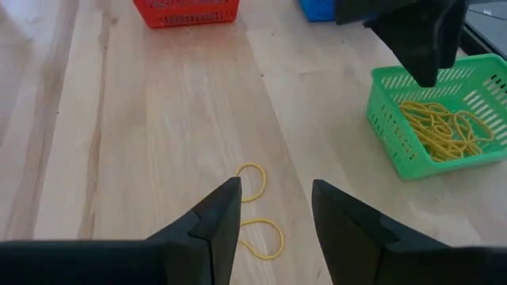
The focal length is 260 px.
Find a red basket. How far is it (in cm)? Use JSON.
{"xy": [164, 13], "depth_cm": 33.9}
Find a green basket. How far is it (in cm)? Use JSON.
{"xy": [469, 90], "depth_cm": 29.6}
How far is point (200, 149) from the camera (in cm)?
26.2
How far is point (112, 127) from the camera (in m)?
0.271
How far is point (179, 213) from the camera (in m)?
0.227
